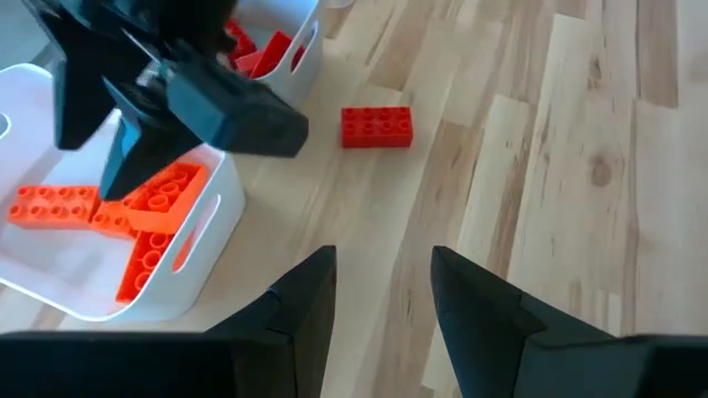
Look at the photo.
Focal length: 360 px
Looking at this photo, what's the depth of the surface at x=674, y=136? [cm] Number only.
34
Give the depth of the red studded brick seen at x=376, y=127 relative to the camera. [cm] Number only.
32
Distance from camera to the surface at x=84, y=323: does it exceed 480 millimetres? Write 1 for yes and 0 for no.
0
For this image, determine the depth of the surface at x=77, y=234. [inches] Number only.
11
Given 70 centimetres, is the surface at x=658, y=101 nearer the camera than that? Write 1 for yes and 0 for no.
1
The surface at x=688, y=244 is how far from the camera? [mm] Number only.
292
